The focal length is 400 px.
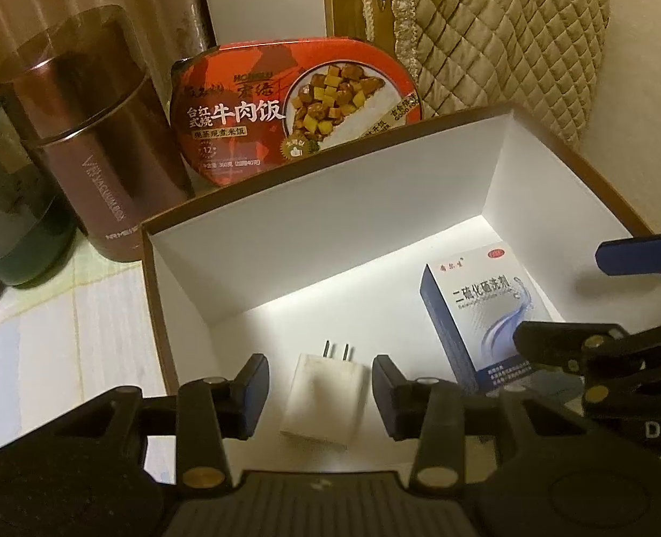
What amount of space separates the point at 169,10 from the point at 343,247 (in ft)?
3.625

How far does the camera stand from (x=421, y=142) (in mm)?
227

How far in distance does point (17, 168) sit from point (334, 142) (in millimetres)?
271

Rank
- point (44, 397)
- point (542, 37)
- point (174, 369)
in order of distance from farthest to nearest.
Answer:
point (542, 37)
point (44, 397)
point (174, 369)

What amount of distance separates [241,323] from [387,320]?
0.103m

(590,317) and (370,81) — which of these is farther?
(370,81)

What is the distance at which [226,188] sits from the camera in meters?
0.196

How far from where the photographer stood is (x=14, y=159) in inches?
9.57

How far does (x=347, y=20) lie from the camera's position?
14.42 inches

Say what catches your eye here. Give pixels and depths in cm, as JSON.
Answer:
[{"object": "brown vacuum flask", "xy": [102, 140], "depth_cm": 23.4}, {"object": "quilted beige cover", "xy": [488, 27], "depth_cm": 36.5}, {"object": "red beef-rice meal tub", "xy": [300, 102], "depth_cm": 29.6}, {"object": "blue-and-white medicine carton", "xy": [480, 322], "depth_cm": 22.7}, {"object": "white-lined open box", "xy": [311, 226], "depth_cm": 24.2}, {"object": "white plug charger", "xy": [319, 397], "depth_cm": 22.3}]

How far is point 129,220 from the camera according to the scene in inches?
11.33

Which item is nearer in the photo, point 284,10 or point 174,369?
point 174,369

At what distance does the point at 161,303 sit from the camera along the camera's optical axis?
0.170m

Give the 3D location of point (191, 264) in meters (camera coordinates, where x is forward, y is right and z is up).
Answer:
(0.221, -0.079, 0.002)

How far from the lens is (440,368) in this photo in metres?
0.255

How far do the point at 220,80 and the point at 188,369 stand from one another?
22.6 centimetres

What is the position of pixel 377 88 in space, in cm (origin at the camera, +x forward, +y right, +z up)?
(28.6, 3.7, 13.9)

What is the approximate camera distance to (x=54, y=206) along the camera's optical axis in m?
0.299
